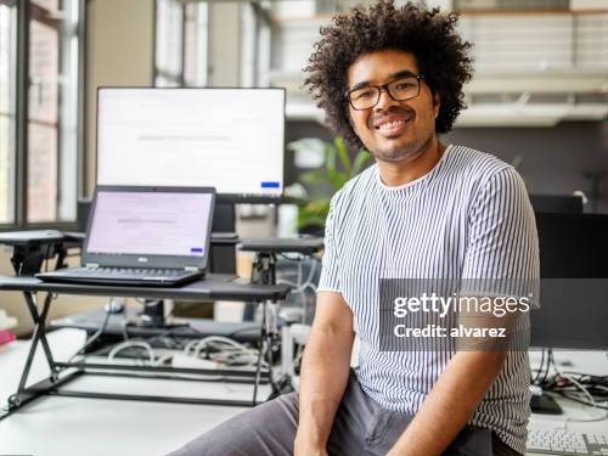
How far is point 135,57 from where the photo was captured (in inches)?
162

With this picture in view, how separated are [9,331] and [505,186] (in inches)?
93.0

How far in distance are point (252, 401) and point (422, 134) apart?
1.02 m

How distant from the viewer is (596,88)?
7.99 m

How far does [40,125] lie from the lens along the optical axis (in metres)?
3.84

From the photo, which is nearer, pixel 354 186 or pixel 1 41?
pixel 354 186

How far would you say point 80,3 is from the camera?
405cm

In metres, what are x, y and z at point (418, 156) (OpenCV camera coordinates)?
(0.25, -0.16, 1.37)

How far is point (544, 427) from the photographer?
1.64 metres

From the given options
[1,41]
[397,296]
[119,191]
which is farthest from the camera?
[1,41]

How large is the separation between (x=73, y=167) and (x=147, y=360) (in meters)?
2.15

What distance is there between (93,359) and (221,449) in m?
1.27

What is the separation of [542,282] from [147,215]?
1.23m

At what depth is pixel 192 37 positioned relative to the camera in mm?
6812

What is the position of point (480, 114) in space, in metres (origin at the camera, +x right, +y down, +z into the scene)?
(2.53, -1.62, 8.96)

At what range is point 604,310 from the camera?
5.72ft

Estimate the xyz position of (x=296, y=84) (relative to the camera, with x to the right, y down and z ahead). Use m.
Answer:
(-0.10, -1.83, 8.05)

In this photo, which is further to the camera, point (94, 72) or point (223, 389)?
point (94, 72)

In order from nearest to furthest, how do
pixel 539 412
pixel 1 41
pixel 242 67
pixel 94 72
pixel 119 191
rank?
pixel 539 412 → pixel 119 191 → pixel 1 41 → pixel 94 72 → pixel 242 67

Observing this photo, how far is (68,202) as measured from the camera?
13.6ft

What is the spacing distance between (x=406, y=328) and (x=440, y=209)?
0.85 feet

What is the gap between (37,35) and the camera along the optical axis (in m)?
3.82
